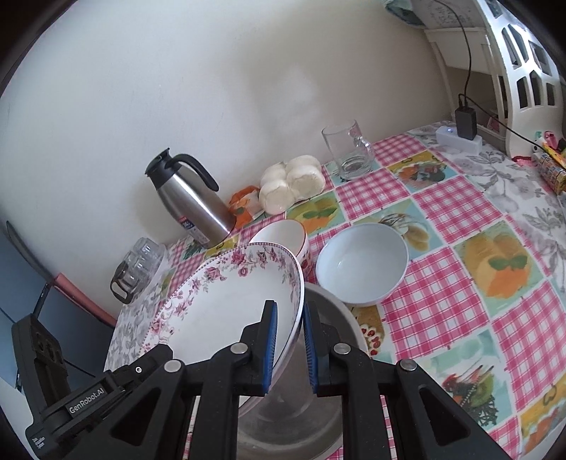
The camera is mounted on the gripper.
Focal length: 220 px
Prompt: Checking: how far is pixel (344, 281) from my camera right now (centimetres)?
Response: 26.7 cm.

Prompt: The wall near (276, 88) — depth (centimetres)?
Response: 43.6 cm.

Prompt: Distance between the wall near (276, 88) and the floral plate near (226, 308) please
Answer in centimetres.
Response: 51.7 cm.

Prompt: Which is nearer to the camera, would you say: the floral plate near (226, 308) or the white bowl near (360, 263)?
Response: The floral plate.

Prompt: Camera distance of pixel (413, 314) (centimetres)?
Response: 21.9 cm.

Prompt: How much distance lies between pixel (413, 314) and the white bowl near (360, 263), point to point (centimetres)?
Response: 9.6 cm.

Prompt: Pixel (330, 299) — depth (centimetres)?
Response: 22.1 cm.

Prompt: Let me know whether pixel (233, 400) is farther from the camera than 10 cm. True or false?
Response: False.

